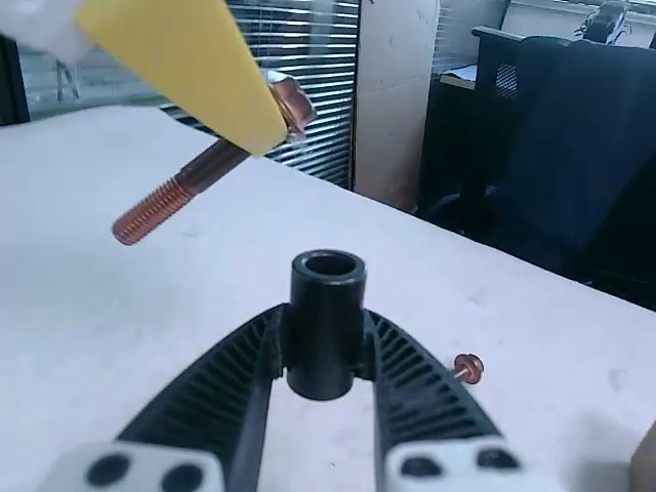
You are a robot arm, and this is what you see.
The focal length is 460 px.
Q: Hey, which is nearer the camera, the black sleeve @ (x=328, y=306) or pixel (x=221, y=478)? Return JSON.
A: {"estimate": "pixel (x=221, y=478)"}
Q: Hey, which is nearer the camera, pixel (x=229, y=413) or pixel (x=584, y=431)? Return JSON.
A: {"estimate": "pixel (x=229, y=413)"}
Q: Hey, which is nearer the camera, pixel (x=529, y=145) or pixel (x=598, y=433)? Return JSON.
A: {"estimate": "pixel (x=598, y=433)"}
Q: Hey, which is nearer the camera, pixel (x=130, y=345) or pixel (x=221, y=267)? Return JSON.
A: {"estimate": "pixel (x=130, y=345)"}
